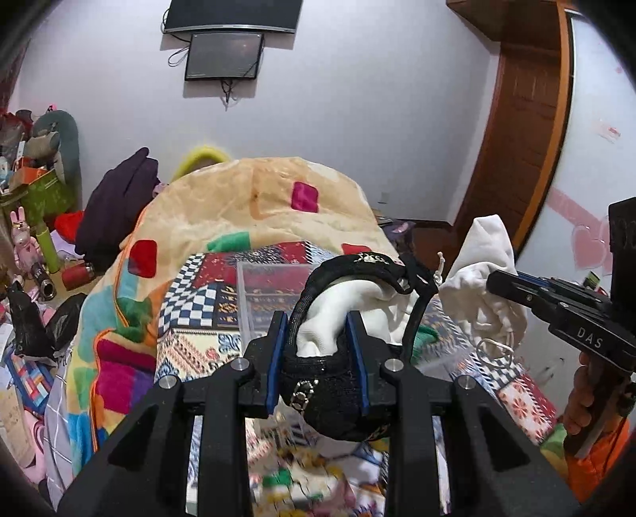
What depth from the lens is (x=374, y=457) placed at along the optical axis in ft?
0.556

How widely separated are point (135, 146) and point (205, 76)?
1.923ft

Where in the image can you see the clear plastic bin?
(274, 294)

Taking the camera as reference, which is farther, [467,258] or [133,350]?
[133,350]

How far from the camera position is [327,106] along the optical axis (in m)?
1.296

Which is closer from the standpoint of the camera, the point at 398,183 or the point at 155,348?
the point at 155,348

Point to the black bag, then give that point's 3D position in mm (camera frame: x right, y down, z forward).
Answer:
[338, 393], at (8, 58, 92)

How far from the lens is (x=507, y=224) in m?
1.526

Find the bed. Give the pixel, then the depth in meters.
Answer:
(207, 350), 0.236 meters

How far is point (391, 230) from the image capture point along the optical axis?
4.805 feet

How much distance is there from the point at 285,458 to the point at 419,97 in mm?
1969

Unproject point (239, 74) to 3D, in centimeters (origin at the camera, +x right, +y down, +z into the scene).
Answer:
(-41.3, -95.4, 97.2)

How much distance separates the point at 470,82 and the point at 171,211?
7.577ft

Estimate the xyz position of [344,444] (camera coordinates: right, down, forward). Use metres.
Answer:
(0.024, 0.177, 0.179)

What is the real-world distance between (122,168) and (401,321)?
92.2 centimetres

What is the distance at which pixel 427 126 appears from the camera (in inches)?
61.10

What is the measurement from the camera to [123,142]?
3.224 ft

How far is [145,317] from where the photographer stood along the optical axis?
35.1cm

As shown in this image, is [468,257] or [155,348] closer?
[468,257]

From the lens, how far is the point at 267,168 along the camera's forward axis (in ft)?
2.216
